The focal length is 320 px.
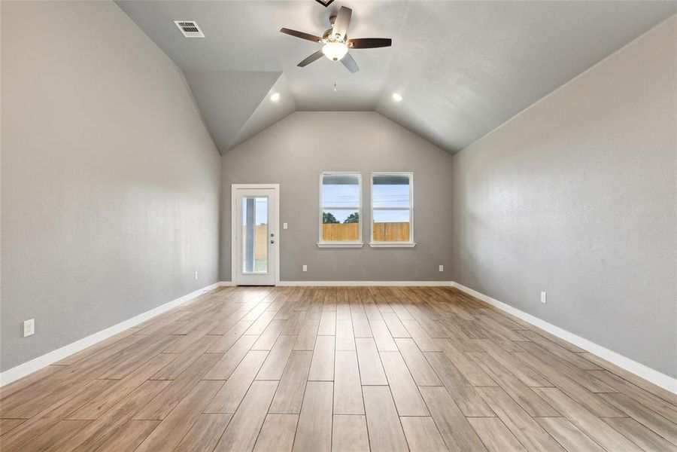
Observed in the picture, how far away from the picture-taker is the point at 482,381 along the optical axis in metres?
2.28

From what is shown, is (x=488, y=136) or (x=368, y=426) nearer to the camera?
(x=368, y=426)

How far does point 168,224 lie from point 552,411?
4.54 metres

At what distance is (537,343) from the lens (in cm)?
307

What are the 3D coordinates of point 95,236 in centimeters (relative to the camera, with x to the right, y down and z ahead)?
(-235, 10, 306)

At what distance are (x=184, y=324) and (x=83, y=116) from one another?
2352 mm

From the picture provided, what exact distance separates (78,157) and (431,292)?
5.18 m

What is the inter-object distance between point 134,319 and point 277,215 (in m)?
3.21

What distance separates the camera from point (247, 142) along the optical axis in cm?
637

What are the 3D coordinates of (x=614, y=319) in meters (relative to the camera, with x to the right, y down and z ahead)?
(2.28, 0.78, 2.62)

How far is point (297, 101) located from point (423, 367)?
509 centimetres

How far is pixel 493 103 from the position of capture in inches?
163

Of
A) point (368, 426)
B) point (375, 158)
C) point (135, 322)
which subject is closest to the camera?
point (368, 426)

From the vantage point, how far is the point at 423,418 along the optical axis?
5.96ft

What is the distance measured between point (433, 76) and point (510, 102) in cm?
104

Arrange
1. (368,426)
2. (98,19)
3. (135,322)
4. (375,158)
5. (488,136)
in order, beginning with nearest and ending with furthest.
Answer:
(368,426), (98,19), (135,322), (488,136), (375,158)

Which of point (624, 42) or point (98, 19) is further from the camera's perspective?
point (98, 19)

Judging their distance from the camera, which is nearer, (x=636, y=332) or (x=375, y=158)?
(x=636, y=332)

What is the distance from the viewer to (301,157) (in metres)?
6.40

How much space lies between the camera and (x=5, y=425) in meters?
1.73

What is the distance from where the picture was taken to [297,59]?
4.50 metres

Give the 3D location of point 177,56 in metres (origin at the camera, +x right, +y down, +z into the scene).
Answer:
(-2.22, -2.32, 4.36)

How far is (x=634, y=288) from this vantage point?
8.06 ft
